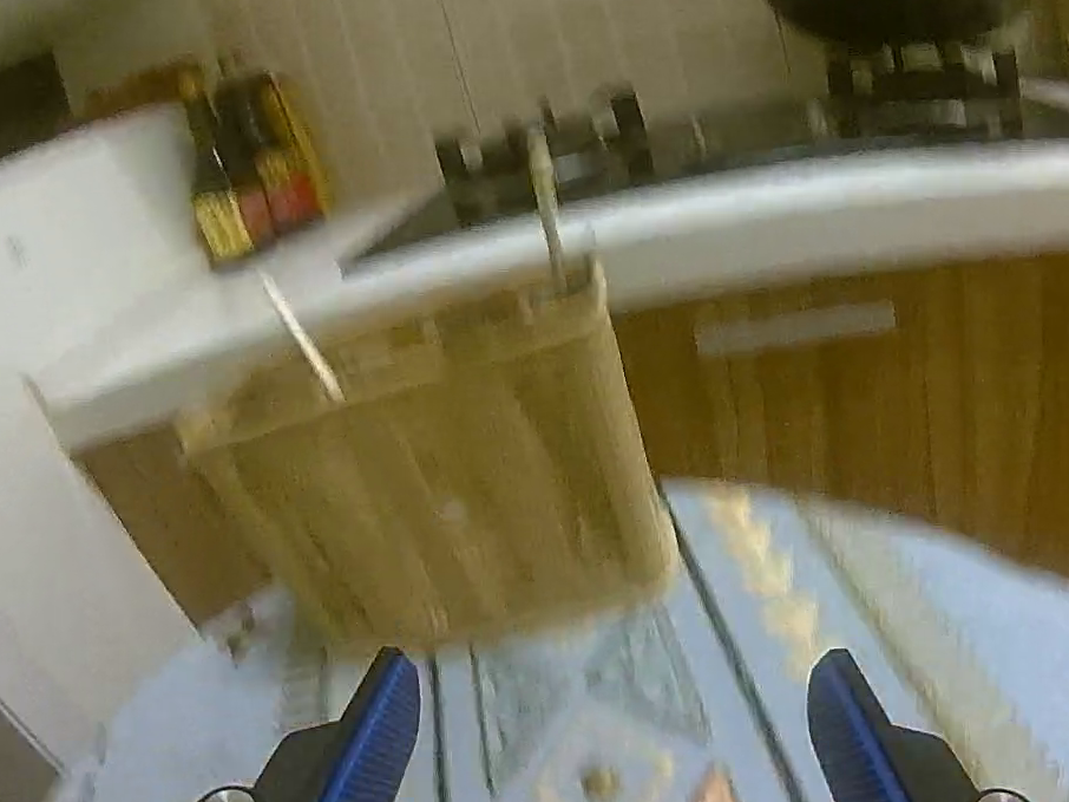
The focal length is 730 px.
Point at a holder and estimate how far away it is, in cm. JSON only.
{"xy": [446, 476], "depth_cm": 28.4}
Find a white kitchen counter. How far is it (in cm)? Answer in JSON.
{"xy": [858, 217], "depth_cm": 43.6}
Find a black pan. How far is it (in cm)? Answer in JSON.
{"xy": [905, 2], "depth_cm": 52.1}
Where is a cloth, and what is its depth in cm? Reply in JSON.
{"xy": [1034, 665], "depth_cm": 25.1}
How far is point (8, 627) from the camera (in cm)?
48.9
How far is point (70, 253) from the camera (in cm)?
60.5
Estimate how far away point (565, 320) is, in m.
0.250
